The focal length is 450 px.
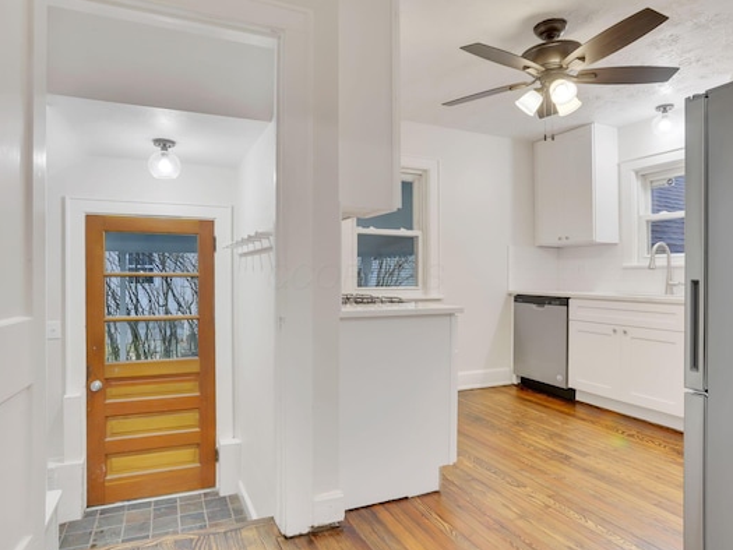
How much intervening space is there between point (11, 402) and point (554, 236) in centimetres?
461

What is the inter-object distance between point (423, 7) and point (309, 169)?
1238 millimetres

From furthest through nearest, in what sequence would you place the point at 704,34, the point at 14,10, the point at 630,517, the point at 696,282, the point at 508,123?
the point at 508,123 > the point at 704,34 > the point at 630,517 > the point at 696,282 > the point at 14,10

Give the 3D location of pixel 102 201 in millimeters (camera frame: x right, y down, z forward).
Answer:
(-1850, -513, 3094)

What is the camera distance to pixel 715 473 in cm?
151

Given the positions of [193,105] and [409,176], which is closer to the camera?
[193,105]

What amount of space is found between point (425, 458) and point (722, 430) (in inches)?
48.7

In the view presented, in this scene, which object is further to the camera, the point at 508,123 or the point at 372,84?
the point at 508,123

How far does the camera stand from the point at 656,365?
3.39 metres

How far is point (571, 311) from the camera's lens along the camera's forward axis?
4025 mm

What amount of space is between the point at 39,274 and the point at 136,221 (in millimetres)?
2278

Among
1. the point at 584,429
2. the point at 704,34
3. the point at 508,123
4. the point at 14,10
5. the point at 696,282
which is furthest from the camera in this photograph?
the point at 508,123

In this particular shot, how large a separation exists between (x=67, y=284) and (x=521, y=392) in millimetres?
3924

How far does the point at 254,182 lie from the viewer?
9.39 feet

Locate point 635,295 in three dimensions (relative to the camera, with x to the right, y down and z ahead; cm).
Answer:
(219, 17, 372)

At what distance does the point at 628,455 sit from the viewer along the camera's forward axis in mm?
2827

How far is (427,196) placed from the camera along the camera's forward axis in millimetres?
4331

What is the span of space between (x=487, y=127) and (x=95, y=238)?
3557mm

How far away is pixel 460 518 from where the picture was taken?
2.06 metres

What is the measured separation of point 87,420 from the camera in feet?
10.1

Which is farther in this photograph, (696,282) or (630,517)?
(630,517)

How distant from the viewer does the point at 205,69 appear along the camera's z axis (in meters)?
2.38

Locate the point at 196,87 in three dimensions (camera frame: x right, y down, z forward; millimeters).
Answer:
(-938, -1032, 2444)
